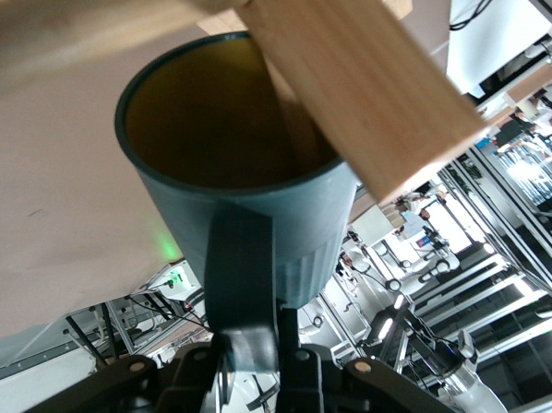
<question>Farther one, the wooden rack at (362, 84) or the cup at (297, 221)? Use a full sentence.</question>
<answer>Of the pair the wooden rack at (362, 84) and the cup at (297, 221), the one farther out is the cup.</answer>
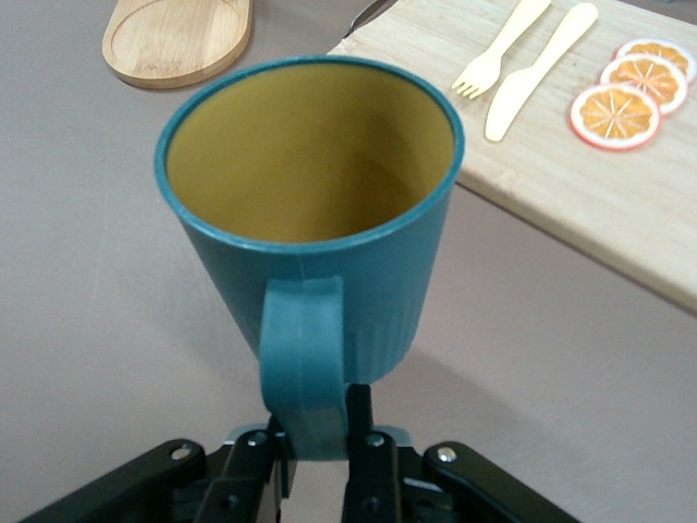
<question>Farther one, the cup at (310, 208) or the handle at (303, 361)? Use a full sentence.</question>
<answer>Of the pair the cup at (310, 208) and the handle at (303, 361), the one farther out is the cup.</answer>
